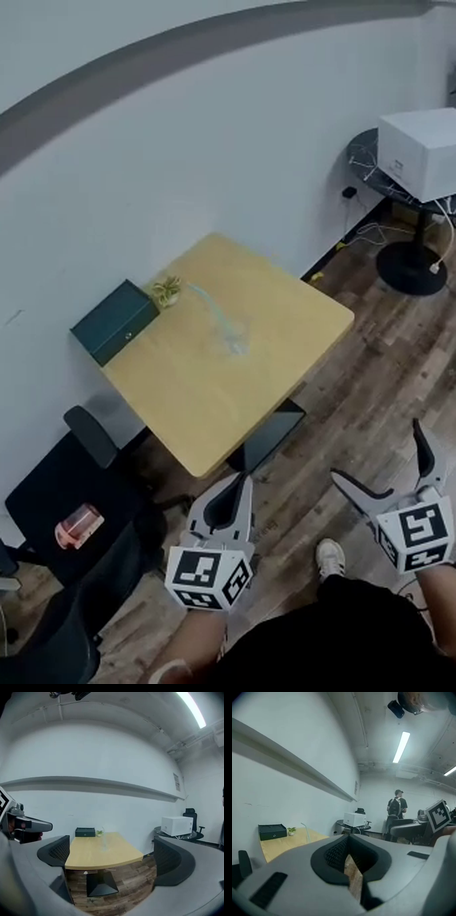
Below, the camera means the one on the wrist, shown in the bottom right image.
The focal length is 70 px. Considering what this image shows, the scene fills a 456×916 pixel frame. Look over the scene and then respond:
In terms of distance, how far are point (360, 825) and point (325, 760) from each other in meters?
1.335

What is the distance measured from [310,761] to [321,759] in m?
0.195

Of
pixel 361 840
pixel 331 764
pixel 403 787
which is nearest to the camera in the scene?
pixel 361 840

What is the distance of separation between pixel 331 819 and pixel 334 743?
1.509 meters

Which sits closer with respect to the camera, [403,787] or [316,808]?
[316,808]

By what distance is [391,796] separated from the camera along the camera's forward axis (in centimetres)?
263.1

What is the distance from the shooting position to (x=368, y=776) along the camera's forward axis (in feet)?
10.181

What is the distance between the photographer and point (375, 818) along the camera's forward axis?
9.302 feet

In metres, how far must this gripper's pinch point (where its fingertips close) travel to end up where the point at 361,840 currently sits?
0.029

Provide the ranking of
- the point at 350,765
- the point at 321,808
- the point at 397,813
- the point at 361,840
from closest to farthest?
the point at 361,840, the point at 321,808, the point at 397,813, the point at 350,765

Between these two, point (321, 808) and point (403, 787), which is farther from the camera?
point (403, 787)

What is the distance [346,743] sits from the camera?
1.342 metres

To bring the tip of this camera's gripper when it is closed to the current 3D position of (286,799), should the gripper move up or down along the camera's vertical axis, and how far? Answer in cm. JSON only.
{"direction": "up", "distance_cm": 10.0}

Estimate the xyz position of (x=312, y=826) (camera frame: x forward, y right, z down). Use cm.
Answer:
(94.7, -49.4, 35.0)

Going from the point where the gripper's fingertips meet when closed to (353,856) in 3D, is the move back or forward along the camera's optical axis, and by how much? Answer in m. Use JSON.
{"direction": "back", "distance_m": 0.018}

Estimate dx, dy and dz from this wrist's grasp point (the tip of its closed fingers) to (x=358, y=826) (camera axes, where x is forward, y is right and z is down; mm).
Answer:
(1187, 287, 413)

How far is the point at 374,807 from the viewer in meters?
2.902

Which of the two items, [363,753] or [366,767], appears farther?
[366,767]

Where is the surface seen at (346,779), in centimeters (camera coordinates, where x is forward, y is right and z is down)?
(156.9, 4.6, -62.4)

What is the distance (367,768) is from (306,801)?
298.7 centimetres

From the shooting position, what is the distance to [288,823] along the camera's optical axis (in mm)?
604

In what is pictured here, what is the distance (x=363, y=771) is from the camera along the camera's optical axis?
3.116 meters

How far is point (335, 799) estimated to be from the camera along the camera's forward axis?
1.517m

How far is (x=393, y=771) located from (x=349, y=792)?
2.675m

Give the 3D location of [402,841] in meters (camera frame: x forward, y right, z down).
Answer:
(1.826, 2.270, 1.453)

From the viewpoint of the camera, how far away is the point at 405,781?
2407 mm

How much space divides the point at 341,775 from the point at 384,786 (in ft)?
8.138
